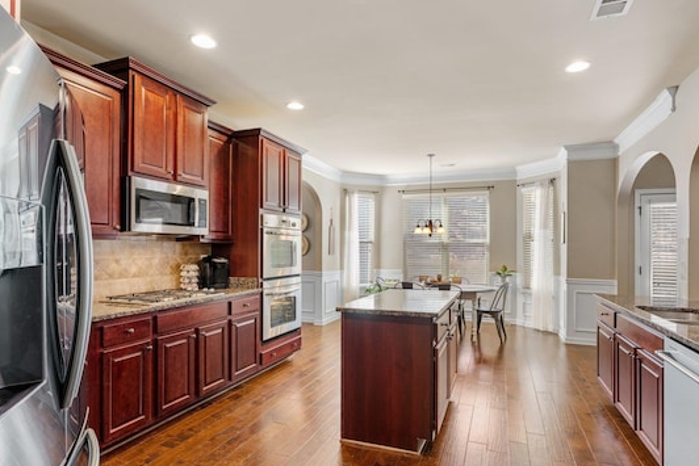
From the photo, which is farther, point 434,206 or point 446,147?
point 434,206

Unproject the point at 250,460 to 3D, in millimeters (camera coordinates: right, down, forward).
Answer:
(-625, 1440, 2492)

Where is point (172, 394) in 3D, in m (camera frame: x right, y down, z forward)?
(-1.31, 1.20, 2.97)

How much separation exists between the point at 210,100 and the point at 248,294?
5.93 feet

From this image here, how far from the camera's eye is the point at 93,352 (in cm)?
240

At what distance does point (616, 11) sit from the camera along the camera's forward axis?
2.33 m

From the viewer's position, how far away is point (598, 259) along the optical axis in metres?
5.29

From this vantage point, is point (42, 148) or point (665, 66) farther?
point (665, 66)

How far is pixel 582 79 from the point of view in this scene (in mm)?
3314

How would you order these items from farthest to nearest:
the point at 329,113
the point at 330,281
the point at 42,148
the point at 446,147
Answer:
1. the point at 330,281
2. the point at 446,147
3. the point at 329,113
4. the point at 42,148

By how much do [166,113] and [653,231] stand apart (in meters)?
5.93

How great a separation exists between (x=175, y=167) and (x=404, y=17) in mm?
2058

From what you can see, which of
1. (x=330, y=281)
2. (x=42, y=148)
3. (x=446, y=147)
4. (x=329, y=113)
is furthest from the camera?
(x=330, y=281)

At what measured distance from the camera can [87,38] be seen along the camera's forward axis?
2.83m

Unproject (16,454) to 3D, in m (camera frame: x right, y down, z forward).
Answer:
(-0.64, 0.43, 0.77)

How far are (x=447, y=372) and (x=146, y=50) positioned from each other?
3269mm

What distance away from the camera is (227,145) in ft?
13.5

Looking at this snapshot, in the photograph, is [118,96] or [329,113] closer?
[118,96]

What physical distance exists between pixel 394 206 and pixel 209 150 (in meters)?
4.64

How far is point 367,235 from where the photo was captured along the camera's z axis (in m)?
7.90

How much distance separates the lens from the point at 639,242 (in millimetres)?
5200

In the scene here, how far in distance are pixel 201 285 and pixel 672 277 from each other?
19.0 ft

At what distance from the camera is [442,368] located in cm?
280
